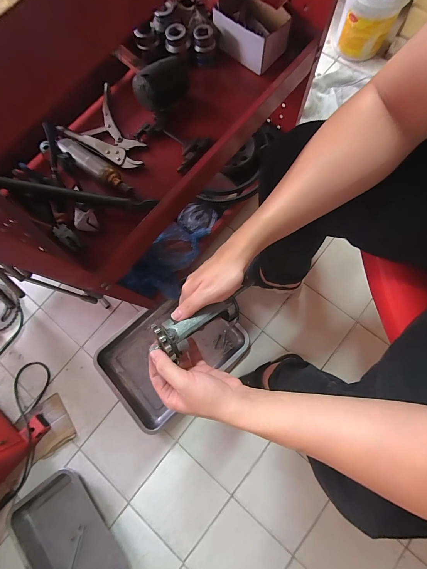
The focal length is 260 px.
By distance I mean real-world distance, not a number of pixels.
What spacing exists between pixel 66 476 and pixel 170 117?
0.94 metres

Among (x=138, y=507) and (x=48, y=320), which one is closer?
(x=138, y=507)

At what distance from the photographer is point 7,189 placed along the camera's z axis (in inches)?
19.15

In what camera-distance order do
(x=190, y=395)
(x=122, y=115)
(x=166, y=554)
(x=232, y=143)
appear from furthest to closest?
(x=166, y=554)
(x=122, y=115)
(x=232, y=143)
(x=190, y=395)

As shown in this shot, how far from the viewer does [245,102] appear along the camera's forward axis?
55.8cm

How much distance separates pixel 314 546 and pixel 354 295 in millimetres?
657

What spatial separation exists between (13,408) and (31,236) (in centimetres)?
62.2

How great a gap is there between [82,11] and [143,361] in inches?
29.76

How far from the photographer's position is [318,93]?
88.2 cm

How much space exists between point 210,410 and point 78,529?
0.74 meters

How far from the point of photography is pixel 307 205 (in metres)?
0.30

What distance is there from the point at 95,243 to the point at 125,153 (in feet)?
0.64

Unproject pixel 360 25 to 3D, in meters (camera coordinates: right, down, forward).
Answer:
(0.486, -0.857, 0.836)

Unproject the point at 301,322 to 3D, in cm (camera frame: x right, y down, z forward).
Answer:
(26.8, 11.3, 79.2)

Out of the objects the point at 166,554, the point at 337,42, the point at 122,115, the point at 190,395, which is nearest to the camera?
the point at 190,395

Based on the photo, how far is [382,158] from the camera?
0.27m

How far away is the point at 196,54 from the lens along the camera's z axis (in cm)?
53.0

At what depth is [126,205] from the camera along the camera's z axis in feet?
1.57

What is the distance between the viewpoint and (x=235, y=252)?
0.32 m

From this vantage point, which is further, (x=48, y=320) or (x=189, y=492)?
(x=48, y=320)

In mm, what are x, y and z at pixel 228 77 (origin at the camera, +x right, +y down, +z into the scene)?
(33, -446, 548)

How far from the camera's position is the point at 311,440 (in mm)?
255

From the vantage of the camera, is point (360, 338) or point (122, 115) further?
point (360, 338)
